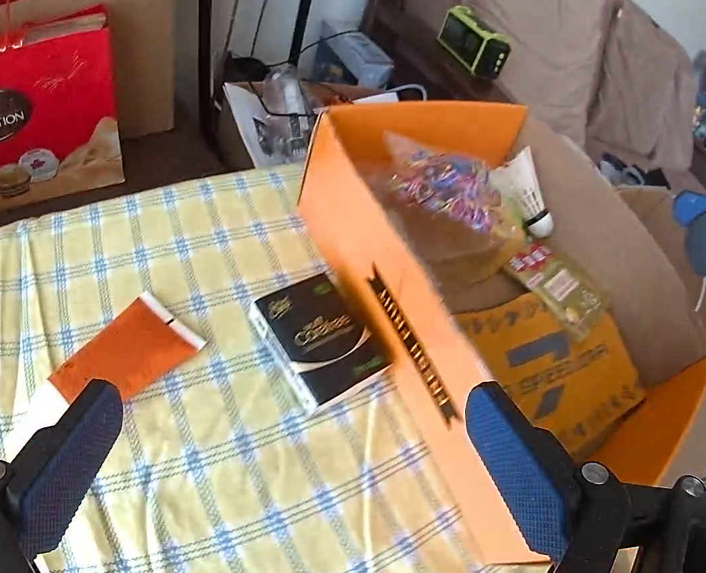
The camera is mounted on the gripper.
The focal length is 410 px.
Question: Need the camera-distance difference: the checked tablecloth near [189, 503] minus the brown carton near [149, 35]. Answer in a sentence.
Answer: Depth difference is -9 in.

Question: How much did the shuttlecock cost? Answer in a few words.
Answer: I can't tell from the photo.

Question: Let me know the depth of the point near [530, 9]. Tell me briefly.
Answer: Estimated at 28 in.

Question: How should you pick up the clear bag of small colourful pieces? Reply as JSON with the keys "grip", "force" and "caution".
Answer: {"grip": "pinch a gathered fold of the plastic", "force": "gentle but secure", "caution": "avoid tearing the bag or spilling the pieces"}

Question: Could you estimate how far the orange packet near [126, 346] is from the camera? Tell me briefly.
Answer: Maybe 8 in.

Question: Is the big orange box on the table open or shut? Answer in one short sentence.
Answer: It is open at the top, with its contents visible.

